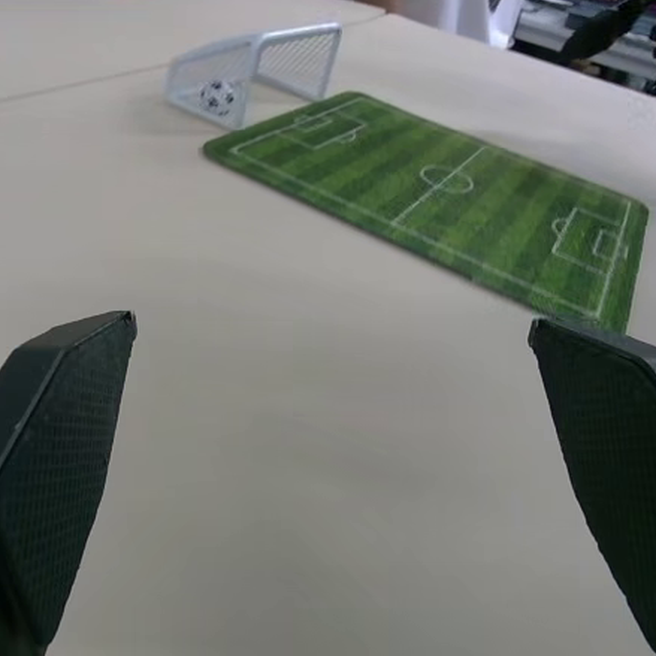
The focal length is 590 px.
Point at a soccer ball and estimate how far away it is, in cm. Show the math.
Location: (218, 96)
Opposite edges: (202, 89), (234, 105)
Size in pixels = sqrt((234 - 202)**2 + (105 - 89)**2) = 36 px
Actual size ~ 2.3 cm
Distance = focal length * actual size / size in pixels = 590 * 2.3 / 36 = 37.7 cm
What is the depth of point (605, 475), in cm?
7.7
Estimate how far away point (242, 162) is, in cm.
32.0
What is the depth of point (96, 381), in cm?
8.4
